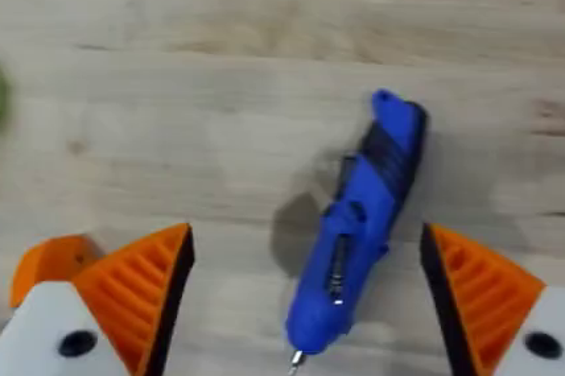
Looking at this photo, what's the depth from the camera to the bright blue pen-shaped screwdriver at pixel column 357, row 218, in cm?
34.8 cm
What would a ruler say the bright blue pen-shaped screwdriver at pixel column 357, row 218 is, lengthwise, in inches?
7.9 in
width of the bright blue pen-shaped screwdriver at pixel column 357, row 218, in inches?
2.1 in
